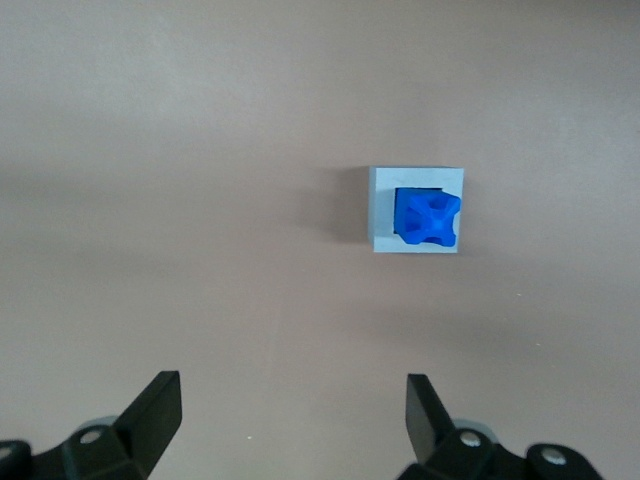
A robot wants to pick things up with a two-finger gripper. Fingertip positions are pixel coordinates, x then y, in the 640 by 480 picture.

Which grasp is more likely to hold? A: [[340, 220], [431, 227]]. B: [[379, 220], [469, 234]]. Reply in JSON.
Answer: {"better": "B", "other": "finger_hits_object"}

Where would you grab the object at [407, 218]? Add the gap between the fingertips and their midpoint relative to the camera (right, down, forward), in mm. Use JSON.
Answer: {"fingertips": [[427, 261], [470, 180]], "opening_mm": 88, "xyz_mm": [121, -18, 374]}

